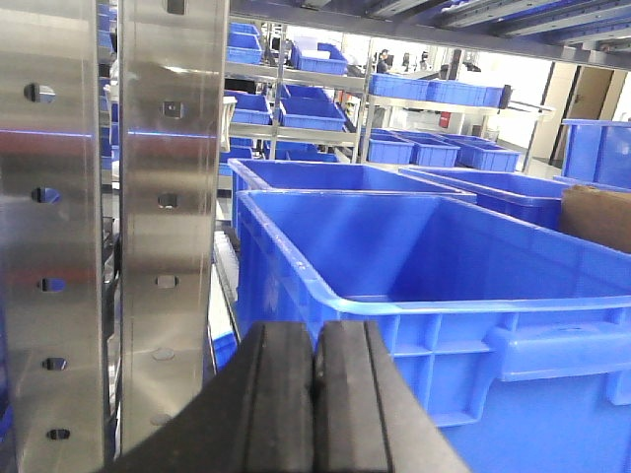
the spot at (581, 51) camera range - 118.8cm
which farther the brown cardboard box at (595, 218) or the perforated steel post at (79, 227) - the brown cardboard box
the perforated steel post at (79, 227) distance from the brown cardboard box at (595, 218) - 72.3cm
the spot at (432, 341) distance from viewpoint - 27.9cm
